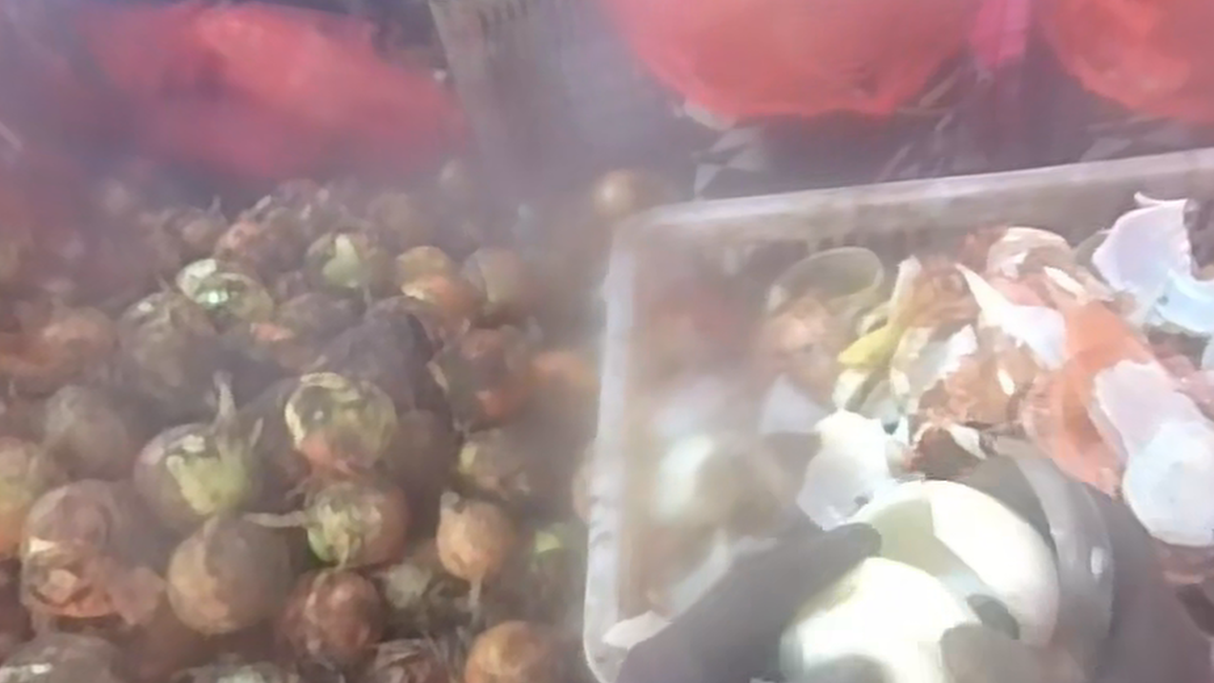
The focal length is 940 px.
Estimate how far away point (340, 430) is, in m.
0.71
